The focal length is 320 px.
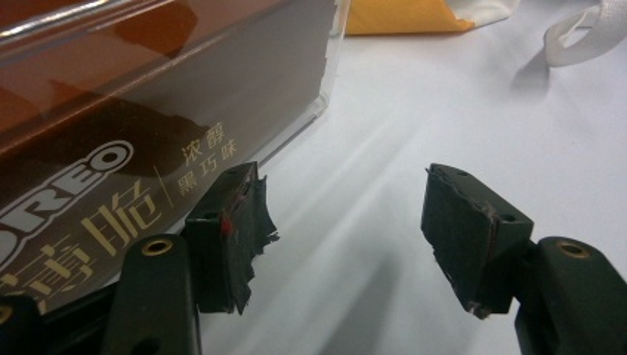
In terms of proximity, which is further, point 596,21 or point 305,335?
point 596,21

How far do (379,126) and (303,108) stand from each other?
39 millimetres

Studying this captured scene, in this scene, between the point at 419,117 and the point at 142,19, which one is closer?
the point at 142,19

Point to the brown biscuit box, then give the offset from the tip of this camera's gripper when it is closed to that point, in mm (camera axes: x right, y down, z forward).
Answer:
(111,139), offset (-54, -16, -43)

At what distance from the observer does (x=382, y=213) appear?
0.424 ft

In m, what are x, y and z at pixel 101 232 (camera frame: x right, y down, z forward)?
(-0.054, 0.014, 0.081)

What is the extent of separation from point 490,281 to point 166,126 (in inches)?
3.34

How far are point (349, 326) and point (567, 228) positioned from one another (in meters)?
0.11

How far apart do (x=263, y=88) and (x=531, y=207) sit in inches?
4.92

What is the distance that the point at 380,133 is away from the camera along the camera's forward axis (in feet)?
0.51

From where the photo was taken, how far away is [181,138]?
8.8 centimetres

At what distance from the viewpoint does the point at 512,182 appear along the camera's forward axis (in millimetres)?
147

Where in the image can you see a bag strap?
(584, 34)

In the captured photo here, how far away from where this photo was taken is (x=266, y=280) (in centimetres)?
10.9

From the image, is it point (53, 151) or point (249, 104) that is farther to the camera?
point (249, 104)

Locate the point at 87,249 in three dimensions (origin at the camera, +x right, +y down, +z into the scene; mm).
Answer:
(-57, 18, 80)

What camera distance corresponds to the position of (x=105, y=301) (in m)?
0.06

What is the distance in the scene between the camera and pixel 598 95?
0.20 m

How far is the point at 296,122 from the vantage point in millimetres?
145
